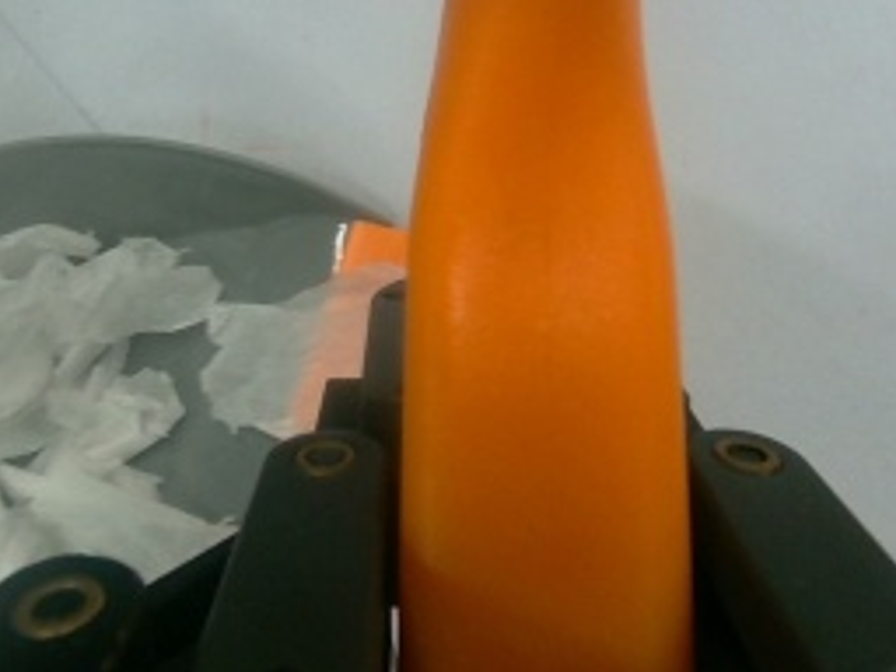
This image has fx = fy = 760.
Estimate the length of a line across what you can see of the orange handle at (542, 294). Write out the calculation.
Real size: about 2.5 cm
Edges: (411, 294), (673, 294)
Apparent size = 673 - 411 = 262 px
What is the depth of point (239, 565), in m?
0.062
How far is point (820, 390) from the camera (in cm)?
14.7
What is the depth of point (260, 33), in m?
0.210
